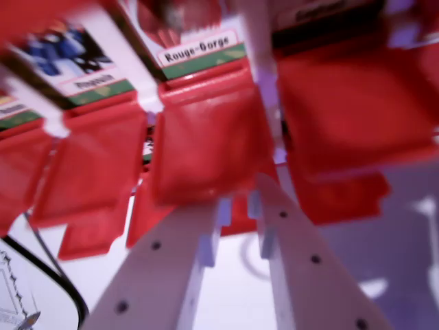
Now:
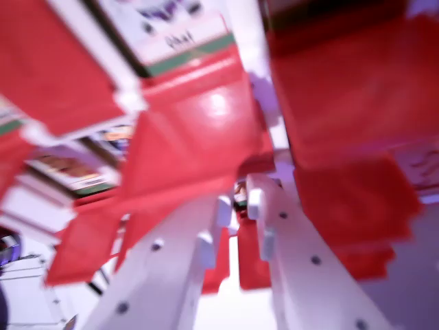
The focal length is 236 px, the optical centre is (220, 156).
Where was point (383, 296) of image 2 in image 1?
[361, 236]
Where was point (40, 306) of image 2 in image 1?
out of view
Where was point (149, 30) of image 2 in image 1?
moved
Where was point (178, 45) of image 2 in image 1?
moved
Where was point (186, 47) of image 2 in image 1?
moved
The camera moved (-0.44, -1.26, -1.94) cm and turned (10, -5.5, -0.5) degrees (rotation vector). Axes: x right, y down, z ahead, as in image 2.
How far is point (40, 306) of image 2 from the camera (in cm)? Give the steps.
Same point in image 1: out of view, so can't triangulate
Depth ≈ 18.3 cm
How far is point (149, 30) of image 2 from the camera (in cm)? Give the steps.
Same point in image 1: it moved, so can't triangulate
Depth ≈ 5.3 cm
